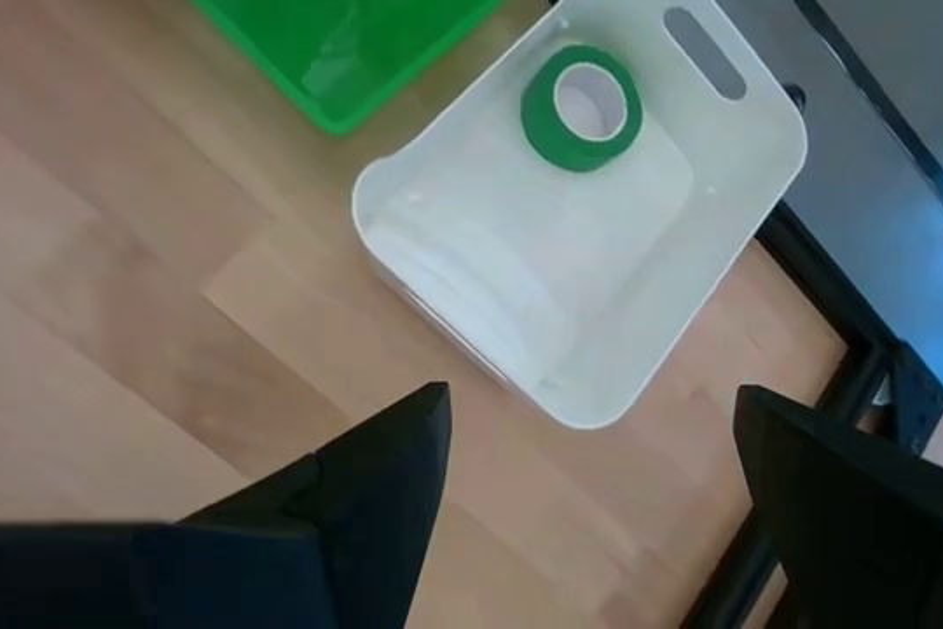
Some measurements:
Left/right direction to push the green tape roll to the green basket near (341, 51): left.
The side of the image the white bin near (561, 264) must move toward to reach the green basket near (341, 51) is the left.
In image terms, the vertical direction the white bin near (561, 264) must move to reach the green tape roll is up.
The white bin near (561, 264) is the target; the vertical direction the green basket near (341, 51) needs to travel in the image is down.
